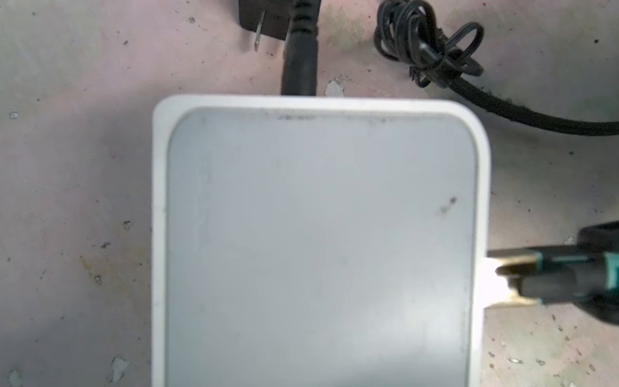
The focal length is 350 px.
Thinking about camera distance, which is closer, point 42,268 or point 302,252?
point 302,252

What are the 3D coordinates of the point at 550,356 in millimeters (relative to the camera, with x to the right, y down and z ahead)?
(116, 74, 164)

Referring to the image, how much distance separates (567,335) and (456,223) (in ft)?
0.484

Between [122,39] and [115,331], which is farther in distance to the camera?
[122,39]

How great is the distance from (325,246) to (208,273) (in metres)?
0.025

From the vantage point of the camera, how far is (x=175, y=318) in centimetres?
7.1

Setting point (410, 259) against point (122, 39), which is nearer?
point (410, 259)

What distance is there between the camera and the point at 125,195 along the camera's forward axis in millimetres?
149

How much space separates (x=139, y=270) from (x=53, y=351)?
4.2cm

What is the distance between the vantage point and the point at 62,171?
14.8 centimetres

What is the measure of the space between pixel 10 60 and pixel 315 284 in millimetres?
170

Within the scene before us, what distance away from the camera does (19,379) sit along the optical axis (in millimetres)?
129

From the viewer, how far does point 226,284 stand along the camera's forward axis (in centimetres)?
7.1

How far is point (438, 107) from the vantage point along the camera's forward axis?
0.239 feet

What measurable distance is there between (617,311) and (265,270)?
0.078m

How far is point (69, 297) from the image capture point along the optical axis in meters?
0.138

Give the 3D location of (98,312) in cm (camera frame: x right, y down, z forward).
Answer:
(-8.5, 4.6, 13.8)

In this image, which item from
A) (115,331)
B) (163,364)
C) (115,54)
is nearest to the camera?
(163,364)

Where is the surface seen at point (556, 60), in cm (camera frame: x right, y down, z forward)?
(13.6, -6.7, 20.0)

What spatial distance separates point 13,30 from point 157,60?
0.061 metres

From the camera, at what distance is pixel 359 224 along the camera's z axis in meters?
0.072

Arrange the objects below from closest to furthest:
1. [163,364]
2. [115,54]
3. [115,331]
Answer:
[163,364]
[115,331]
[115,54]

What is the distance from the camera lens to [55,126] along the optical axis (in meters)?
0.151
